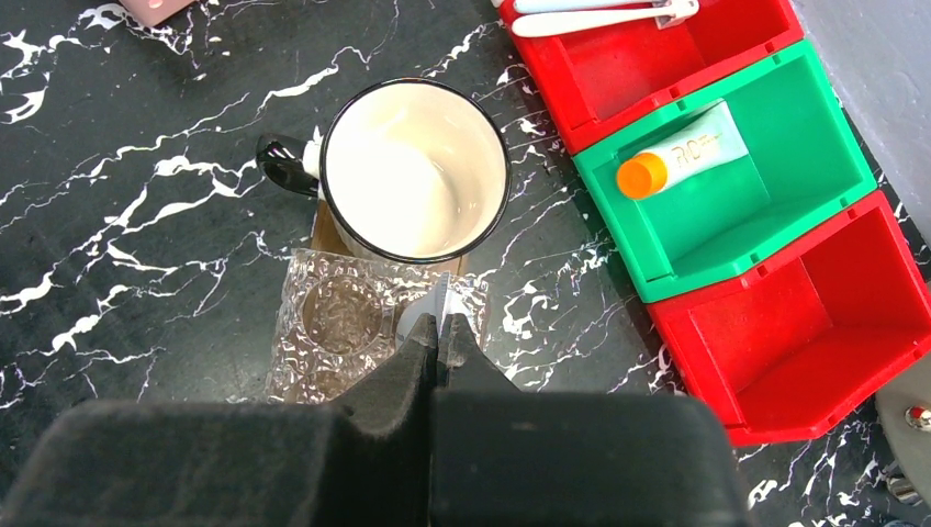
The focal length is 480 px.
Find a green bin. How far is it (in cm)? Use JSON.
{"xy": [693, 235], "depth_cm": 38.8}
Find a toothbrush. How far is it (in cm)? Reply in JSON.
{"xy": [545, 24], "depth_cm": 31.3}
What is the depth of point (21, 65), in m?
0.29
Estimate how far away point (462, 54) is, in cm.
35.9
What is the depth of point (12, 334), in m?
0.28
